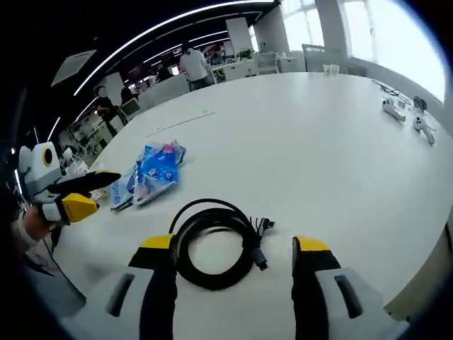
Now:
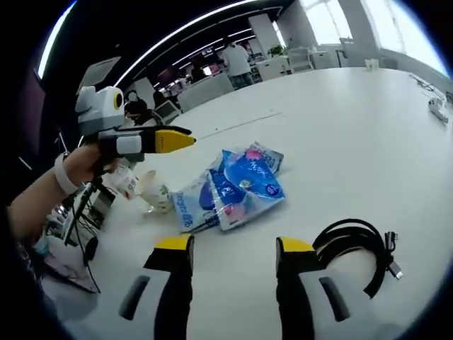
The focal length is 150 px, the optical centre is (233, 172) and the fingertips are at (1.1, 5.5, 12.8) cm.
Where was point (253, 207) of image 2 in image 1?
[152, 189]
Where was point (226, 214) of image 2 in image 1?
[138, 194]
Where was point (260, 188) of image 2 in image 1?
[161, 174]
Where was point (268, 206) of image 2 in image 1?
[164, 187]
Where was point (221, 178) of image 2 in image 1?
[140, 168]
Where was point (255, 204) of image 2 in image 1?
[153, 186]
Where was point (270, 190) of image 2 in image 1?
[168, 176]
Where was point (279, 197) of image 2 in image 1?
[171, 181]
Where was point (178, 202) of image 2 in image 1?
[114, 187]
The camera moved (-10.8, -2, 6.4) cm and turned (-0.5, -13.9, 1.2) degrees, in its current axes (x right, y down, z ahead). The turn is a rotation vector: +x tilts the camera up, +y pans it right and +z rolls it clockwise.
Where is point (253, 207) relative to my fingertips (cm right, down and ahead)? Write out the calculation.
In image 1: (152, 189)
Lens distortion: too large to triangulate
Depth ≈ 19.6 cm
Right of the camera ≈ 2.6 cm
Down from the camera ≈ 4.8 cm
Offset = (right, down, depth) − fingertips = (2.6, 4.8, 19.6) − (1.1, 5.5, 12.8) = (1.5, -0.7, 6.8) cm
Between the fingers? no
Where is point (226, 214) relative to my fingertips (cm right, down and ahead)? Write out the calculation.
In image 1: (138, 194)
Lens distortion: too large to triangulate
Depth ≈ 21.5 cm
Right of the camera ≈ -1.1 cm
Down from the camera ≈ 6.3 cm
Offset = (right, down, depth) − fingertips = (-1.1, 6.3, 21.5) − (1.1, 5.5, 12.8) = (-2.2, 0.8, 8.7) cm
Between the fingers? no
